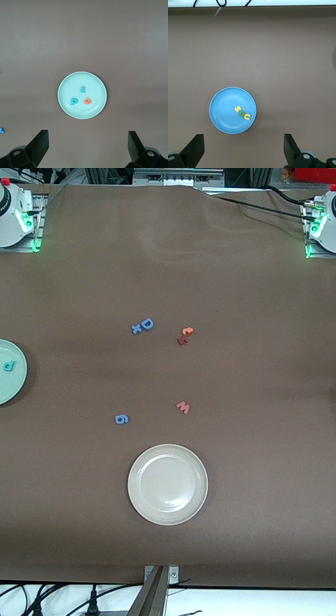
Distance from the claw tips to the green plate @ x=94, y=85 is estimated at 40 centimetres.
